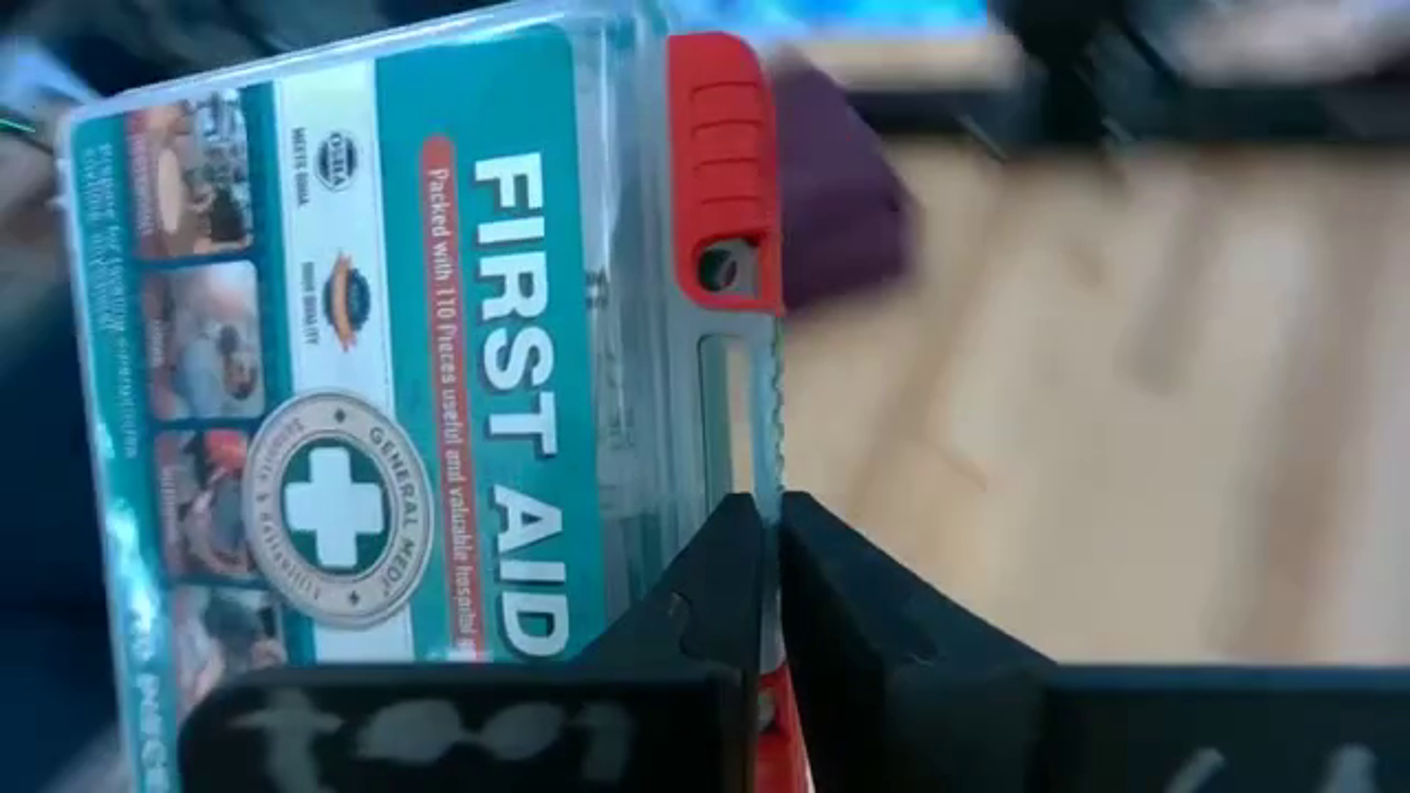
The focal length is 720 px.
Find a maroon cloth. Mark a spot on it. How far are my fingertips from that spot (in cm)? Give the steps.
Where the fingertips would meet: pixel (776, 529), depth ≈ 11.0 cm
Maroon cloth: pixel (844, 194), depth ≈ 52.3 cm
Ahead = object depth - fingertip depth = 52.3 - 11.0 = 41.3 cm
Right of the fingertips ≈ 8.8 cm
Down from the fingertips ≈ -17.3 cm
Distance = √(ahead² + right² + down²) = √(41.3² + 8.8² + (-17.3)²) = 45.6 cm
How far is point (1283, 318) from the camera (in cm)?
41.1
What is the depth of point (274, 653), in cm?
12.4
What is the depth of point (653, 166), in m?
0.10
